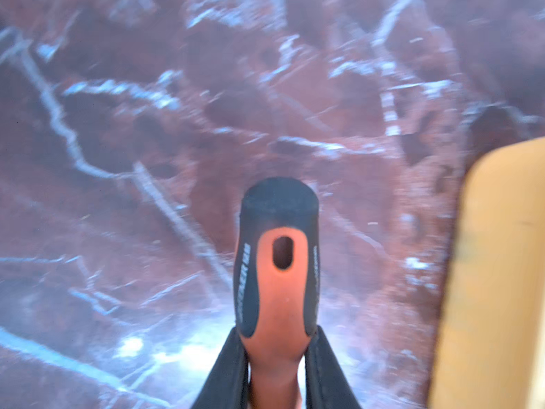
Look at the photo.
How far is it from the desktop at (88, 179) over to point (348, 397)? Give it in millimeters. 147 millimetres
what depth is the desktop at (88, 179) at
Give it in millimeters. 126 millimetres
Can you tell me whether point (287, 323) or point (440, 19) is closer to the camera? Point (287, 323)
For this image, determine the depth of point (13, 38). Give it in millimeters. 117 millimetres
